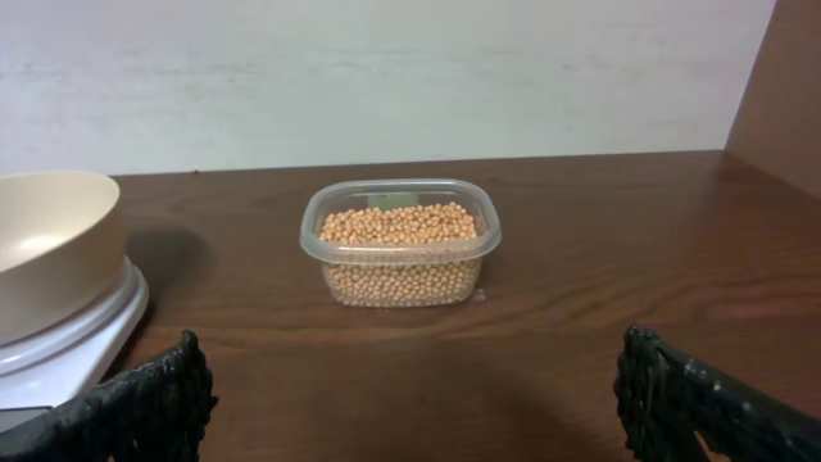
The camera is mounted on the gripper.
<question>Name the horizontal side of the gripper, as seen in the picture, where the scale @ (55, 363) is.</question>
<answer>left</answer>
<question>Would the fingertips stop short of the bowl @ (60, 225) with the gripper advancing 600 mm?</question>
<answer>No</answer>
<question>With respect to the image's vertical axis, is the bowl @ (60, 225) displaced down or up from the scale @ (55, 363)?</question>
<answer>up</answer>
